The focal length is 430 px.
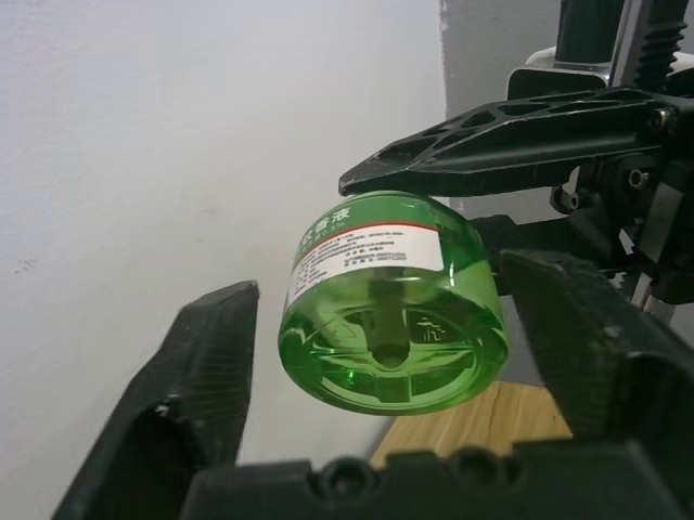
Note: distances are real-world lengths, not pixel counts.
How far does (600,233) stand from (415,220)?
81 mm

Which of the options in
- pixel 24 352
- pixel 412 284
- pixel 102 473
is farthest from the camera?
pixel 24 352

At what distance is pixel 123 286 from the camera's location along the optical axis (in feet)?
0.87

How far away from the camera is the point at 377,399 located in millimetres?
119

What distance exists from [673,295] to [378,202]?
10.0 cm

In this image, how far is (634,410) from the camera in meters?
0.07

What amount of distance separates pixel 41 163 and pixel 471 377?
0.23m

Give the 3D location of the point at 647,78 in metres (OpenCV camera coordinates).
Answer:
(0.089, -0.054, 0.124)

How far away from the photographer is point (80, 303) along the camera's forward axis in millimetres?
243

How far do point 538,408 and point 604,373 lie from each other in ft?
1.52

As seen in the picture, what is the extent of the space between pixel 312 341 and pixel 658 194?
0.10 meters

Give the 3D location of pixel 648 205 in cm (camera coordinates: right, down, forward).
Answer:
(8.8, -1.6, 12.3)

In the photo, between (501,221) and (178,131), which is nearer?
(501,221)

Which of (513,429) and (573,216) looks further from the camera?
(513,429)

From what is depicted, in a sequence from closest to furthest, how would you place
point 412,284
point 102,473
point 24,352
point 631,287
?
point 102,473 < point 412,284 < point 631,287 < point 24,352

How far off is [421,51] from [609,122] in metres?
0.56

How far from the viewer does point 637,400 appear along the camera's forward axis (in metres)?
0.07

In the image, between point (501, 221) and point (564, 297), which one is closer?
point (564, 297)

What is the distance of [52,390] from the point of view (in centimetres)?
23.4

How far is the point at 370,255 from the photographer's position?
9.7 centimetres

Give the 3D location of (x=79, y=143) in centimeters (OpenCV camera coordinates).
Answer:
(-14.6, -6.4, 23.2)

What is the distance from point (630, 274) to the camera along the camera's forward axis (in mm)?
141

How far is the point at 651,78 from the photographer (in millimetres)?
124
